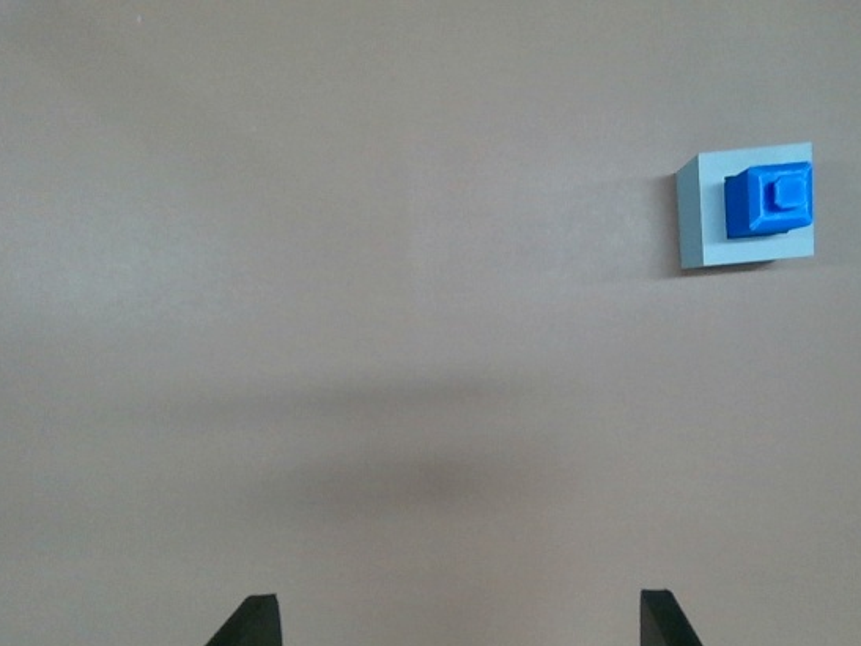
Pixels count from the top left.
**Question:** In the left-right direction, how far is the blue block located at 768,200 from the fingers? [centimetres]
**Answer:** right: 20.8 centimetres

**Question:** How far in the gripper's pointing direction does the blue block located at 768,200 lie beyond the fingertips? [centimetres]
**Answer:** 32.4 centimetres

**Question:** How far above or below the gripper's pointing line does the blue block located at 768,200 sit in the in-hand camera? [centimetres]
**Answer:** up: 14.8 centimetres

